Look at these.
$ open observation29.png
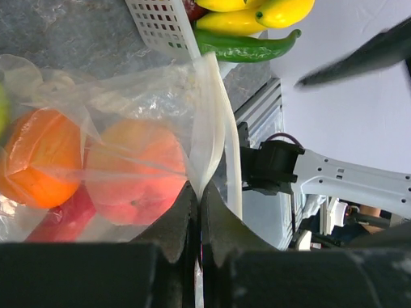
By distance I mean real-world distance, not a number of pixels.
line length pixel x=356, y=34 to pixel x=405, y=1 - 97mm
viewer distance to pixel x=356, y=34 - 640mm
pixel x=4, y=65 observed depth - 261mm
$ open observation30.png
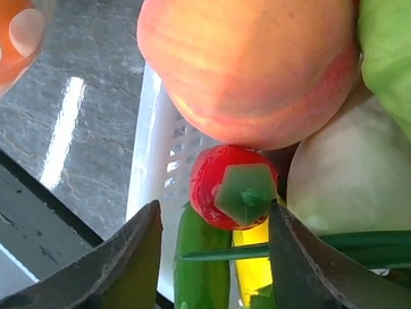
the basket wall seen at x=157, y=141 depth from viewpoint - 217mm
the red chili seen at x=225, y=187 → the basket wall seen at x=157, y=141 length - 79mm
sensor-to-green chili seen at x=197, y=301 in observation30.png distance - 218mm
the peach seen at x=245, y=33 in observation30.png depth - 130mm
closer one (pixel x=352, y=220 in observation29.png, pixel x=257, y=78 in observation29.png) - pixel x=257, y=78 in observation29.png
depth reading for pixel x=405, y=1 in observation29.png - 564mm
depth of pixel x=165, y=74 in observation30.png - 151mm
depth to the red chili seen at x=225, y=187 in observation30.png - 146mm
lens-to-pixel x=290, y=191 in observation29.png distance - 511mm
